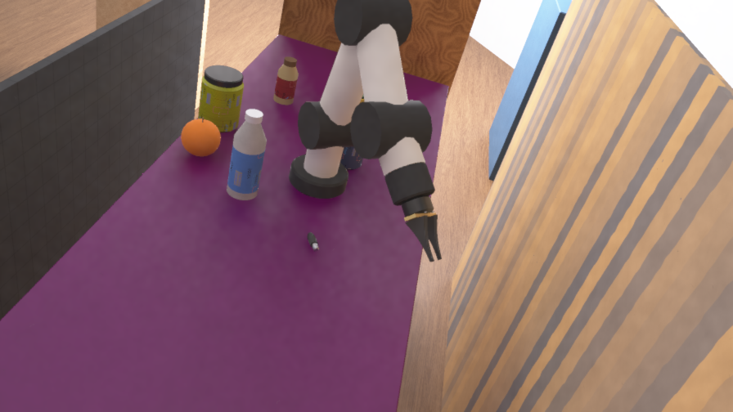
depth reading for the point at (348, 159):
1.30 m
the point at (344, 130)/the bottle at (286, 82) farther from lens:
The bottle at (286, 82)
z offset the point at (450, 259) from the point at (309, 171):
1.12 m
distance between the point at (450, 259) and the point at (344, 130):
1.28 m
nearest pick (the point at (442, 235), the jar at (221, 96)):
The jar at (221, 96)
